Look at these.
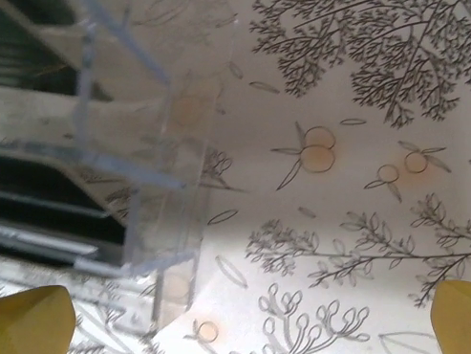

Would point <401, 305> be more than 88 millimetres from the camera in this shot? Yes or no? Yes
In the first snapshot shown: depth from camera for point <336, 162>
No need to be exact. 119 millimetres
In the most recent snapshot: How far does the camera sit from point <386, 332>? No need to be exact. 119 millimetres
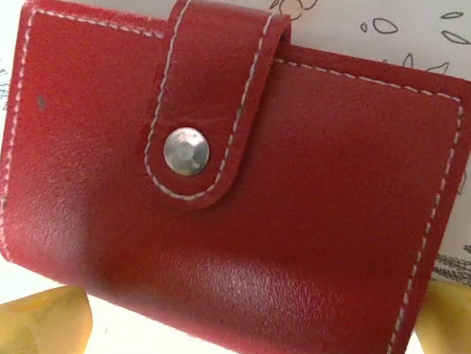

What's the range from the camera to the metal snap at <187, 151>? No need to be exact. 77 millimetres
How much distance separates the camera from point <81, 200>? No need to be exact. 89 millimetres
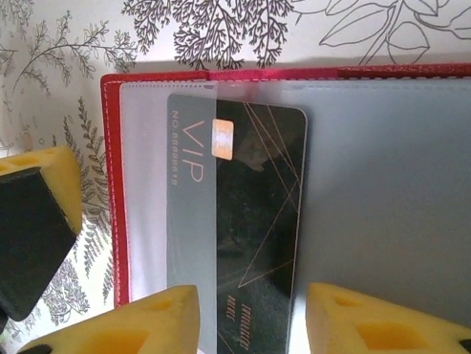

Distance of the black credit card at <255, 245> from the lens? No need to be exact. 110 millimetres
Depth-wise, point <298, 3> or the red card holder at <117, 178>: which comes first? Point <298, 3>
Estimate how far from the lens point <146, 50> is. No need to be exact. 139 millimetres
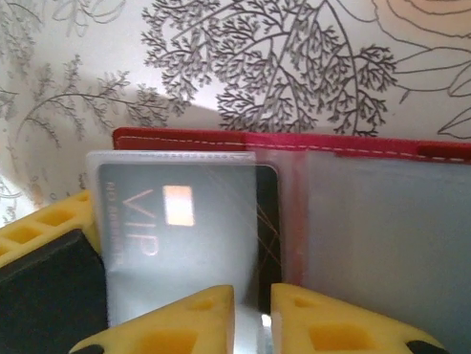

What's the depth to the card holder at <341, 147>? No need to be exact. 82 millimetres
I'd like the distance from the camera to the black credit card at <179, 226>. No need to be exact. 103 millimetres
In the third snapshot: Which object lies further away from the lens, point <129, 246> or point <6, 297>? Point <129, 246>
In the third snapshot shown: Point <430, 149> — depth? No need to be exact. 75 millimetres
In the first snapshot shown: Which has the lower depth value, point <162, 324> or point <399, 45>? Point <399, 45>
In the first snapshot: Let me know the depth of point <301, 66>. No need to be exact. 119 millimetres
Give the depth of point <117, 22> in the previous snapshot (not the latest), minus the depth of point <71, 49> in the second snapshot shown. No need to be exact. 65 millimetres
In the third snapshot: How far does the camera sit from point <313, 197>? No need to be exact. 95 millimetres
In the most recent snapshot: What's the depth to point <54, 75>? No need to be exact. 162 millimetres
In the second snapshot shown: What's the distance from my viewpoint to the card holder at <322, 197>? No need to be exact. 74 millimetres
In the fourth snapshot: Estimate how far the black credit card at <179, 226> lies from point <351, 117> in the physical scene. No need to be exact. 54 millimetres
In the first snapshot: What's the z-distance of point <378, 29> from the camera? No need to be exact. 114 millimetres
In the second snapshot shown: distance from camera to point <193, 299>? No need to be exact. 85 millimetres
